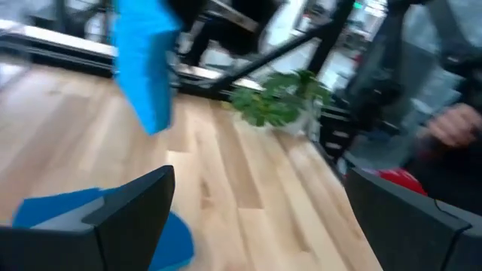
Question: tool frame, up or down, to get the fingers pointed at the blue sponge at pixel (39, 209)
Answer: down

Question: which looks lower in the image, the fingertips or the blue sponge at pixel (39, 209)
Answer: the blue sponge at pixel (39, 209)

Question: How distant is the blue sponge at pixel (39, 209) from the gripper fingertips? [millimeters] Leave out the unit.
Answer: 231

